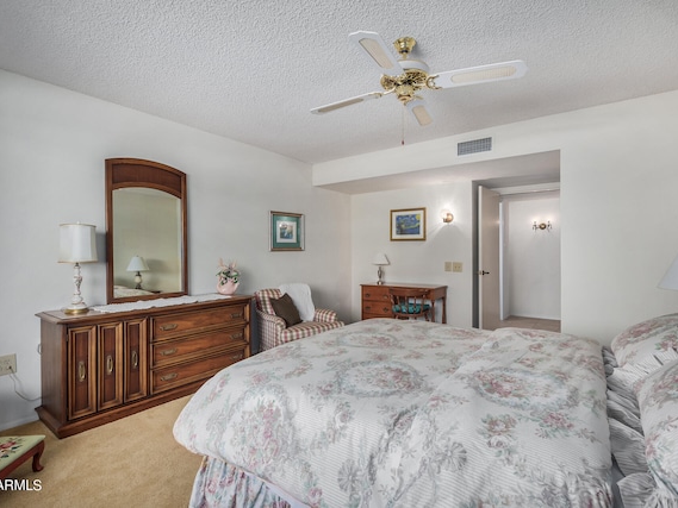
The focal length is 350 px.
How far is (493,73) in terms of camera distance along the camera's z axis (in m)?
1.78

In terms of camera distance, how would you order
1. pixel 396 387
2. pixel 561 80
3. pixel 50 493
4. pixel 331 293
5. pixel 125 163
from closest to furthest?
pixel 396 387 < pixel 50 493 < pixel 561 80 < pixel 125 163 < pixel 331 293

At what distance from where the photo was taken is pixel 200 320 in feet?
9.96

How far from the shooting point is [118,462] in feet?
6.63

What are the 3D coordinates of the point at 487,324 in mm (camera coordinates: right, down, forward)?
(1994, 941, 4708)

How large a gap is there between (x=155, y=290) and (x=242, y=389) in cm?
212

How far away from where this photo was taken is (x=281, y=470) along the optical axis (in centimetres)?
125

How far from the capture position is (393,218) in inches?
204

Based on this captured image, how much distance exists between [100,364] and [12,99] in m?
1.93

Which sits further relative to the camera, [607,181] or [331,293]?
[331,293]

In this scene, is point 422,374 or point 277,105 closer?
point 422,374

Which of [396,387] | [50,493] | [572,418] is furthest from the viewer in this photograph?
[50,493]

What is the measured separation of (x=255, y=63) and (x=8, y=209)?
195 cm

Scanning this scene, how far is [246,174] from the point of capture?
13.2 ft

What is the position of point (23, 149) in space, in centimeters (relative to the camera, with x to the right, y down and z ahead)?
(-221, -73, 247)

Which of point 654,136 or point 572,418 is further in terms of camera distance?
point 654,136

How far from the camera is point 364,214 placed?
549 cm

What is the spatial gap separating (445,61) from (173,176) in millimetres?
2538

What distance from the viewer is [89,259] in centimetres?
248

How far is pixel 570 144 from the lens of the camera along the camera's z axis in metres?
3.13

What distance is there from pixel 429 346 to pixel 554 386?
2.55ft

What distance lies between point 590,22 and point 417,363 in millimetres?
2026

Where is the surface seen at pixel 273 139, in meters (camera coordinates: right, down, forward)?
(-0.71, -1.24, 3.82)
